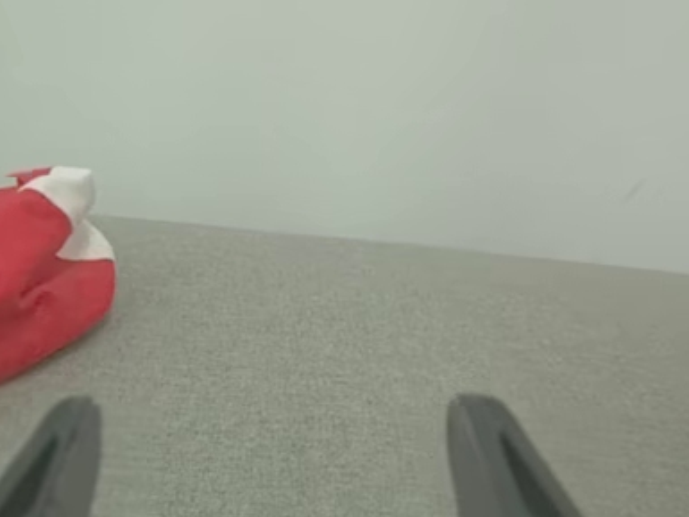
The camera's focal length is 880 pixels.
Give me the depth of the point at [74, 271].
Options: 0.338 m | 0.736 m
0.338 m
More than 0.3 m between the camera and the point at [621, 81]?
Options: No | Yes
Yes
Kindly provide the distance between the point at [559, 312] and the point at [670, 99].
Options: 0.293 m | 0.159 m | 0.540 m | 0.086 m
0.293 m
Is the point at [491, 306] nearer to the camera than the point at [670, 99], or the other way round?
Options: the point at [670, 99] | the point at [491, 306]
the point at [491, 306]
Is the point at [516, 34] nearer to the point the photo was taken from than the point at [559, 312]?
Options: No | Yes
No
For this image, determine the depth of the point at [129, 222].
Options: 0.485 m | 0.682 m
0.485 m
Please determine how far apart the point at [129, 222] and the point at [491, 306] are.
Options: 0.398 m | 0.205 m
0.205 m
